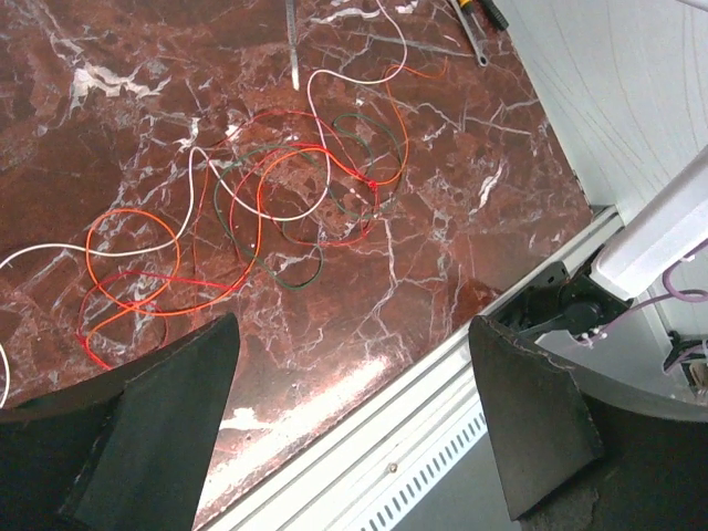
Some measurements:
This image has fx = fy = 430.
Which is farther out, point (x=597, y=491) or point (x=630, y=71)? Reply in plain English.
=> I think point (x=630, y=71).
In the actual world, point (x=59, y=437) is how far from point (x=252, y=500)? Reply in plain English.
=> About 15.7 inches.
Depth to point (x=684, y=356), please. Reply in plain English.
=> Point (x=684, y=356) sits about 29.8 inches away.
Between point (x=59, y=437) and point (x=198, y=301), what's closest to the camera? Reply in plain English.
=> It's point (x=59, y=437).
I'd like the distance from the camera to point (x=273, y=496). Reply in plain English.
=> It's roughly 16.2 inches from the lens.
How far does point (x=252, y=500) lie from the point of view of this shot? Reply in plain English.
=> That's 15.9 inches.
